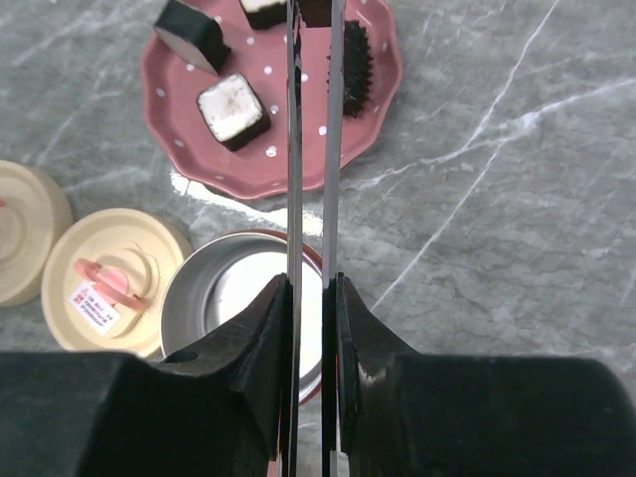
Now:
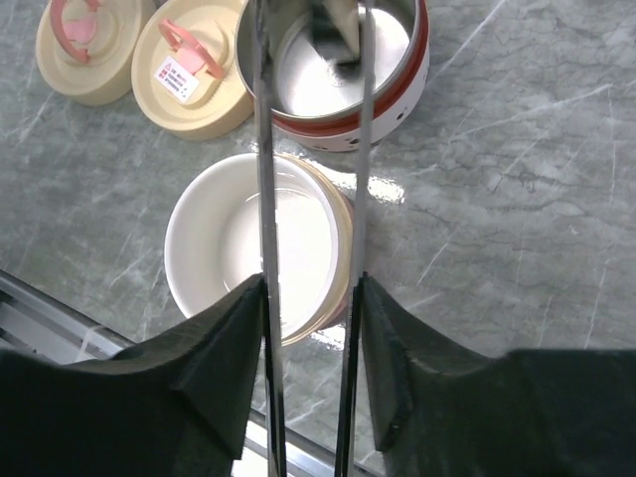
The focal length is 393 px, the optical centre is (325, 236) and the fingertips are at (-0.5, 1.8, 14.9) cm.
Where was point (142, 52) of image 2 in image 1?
[54, 269]
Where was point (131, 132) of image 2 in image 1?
[40, 343]
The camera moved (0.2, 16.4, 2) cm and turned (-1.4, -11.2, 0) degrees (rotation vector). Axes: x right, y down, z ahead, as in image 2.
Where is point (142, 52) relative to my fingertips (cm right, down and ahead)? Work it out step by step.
Same point in image 1: (54, 269)
Lens distortion: small
Without the rotation = (54, 269) rotated by (1.4, 11.2, 0) degrees = (155, 256)
Shift in y = 256 - 52 = 204 px
Pixels from centre = 256 - 236 = 20 px
Depth = (focal length * move down - pixels from centre * move ahead) / shift = (393 * 16.4 - 20 * 2) / 204 = (6445.2 - 40) / 204 = 6405.2 / 204 = 31.4 cm
Right of the camera ≈ -14.8 cm
Down from the camera ≈ -14.9 cm
From the fingertips = (right, down, depth) - fingertips = (-14.8, -14.9, 31.4) - (-0.5, 1.8, 14.9) = (-14.3, -16.7, 16.5) cm
Between the fingers? no
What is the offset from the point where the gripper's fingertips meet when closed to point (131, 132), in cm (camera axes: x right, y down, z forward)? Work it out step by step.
Same point in image 1: (40, 343)
Lens distortion: small
Without the rotation = (40, 343) rotated by (1.4, 11.2, 0) degrees = (145, 322)
Shift in y = 322 - 132 = 190 px
Pixels from centre = 322 - 236 = 86 px
Depth = (focal length * move down - pixels from centre * move ahead) / shift = (393 * 16.4 - 86 * 2) / 190 = (6445.2 - 172) / 190 = 6273.2 / 190 = 33.0 cm
Right of the camera ≈ -16.5 cm
Down from the camera ≈ -8.8 cm
From the fingertips = (right, down, depth) - fingertips = (-16.5, -8.8, 33.0) - (-0.5, 1.8, 14.9) = (-16.0, -10.6, 18.1) cm
Between the fingers? no
